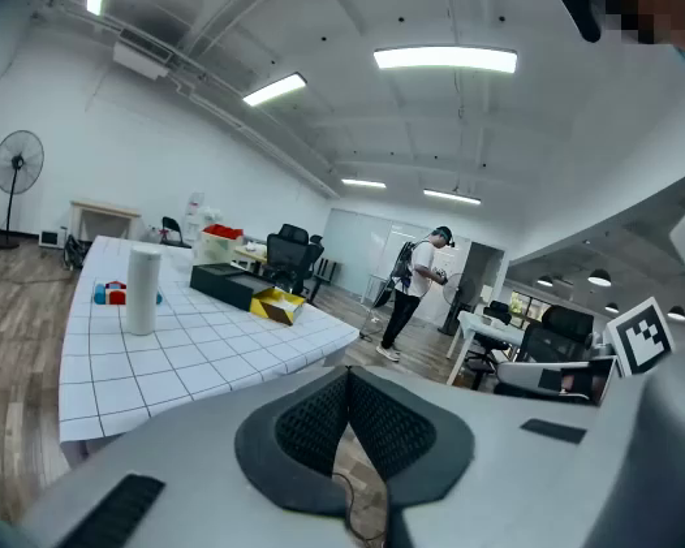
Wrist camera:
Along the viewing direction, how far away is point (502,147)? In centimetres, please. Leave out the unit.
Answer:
264
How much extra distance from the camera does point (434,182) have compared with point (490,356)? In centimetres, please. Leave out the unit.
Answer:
178
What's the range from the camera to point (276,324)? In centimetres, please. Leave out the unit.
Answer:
58
